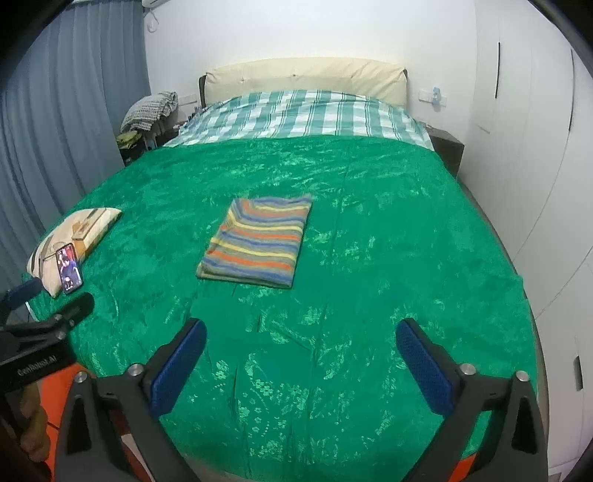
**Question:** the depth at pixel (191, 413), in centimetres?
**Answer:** About 24.6 centimetres

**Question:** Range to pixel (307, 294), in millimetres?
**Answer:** About 389 millimetres

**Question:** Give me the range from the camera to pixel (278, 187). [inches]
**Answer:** About 25.5 inches

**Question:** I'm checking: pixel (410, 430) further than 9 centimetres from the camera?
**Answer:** Yep

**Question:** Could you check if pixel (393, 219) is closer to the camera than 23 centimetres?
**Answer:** Nope

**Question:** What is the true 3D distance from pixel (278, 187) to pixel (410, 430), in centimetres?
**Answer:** About 64.7 centimetres

